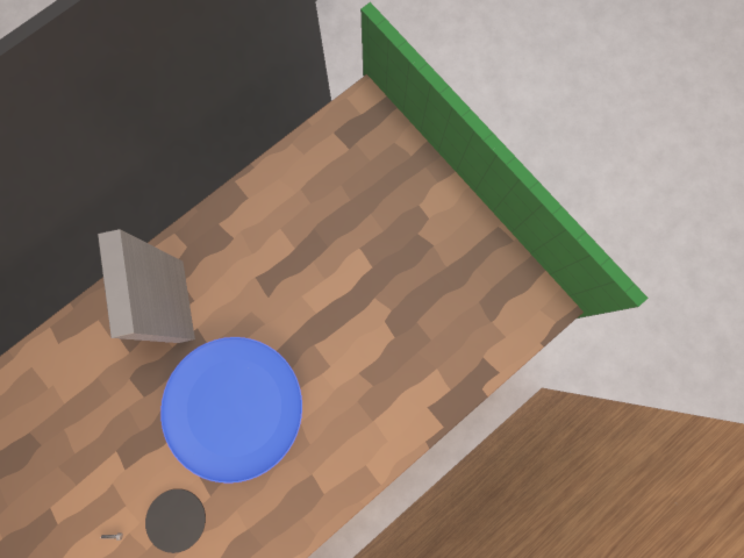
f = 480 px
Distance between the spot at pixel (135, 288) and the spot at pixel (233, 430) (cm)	30
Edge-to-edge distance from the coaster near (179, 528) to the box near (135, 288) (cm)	24
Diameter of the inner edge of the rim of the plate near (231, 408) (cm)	23
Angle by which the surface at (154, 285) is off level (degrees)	90
